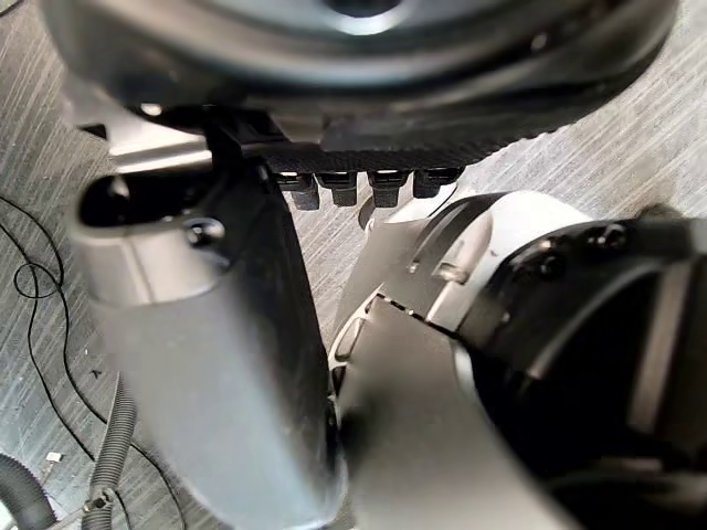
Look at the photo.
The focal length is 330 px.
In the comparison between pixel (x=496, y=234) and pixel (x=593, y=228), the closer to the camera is pixel (x=593, y=228).
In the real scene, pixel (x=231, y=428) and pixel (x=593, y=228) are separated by 2.9 inches, point to point.
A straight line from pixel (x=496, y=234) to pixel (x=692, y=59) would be 24.7 inches long.
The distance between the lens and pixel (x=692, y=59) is 18.3 inches.
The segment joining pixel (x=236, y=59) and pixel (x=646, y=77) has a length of 26.6 inches.
